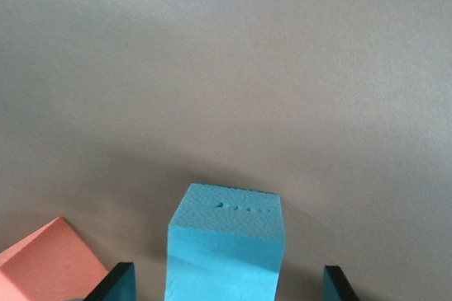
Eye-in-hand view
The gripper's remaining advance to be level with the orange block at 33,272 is 17 mm.
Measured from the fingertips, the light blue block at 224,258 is 13 mm away.
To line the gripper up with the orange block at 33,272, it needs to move 114 mm to the left.
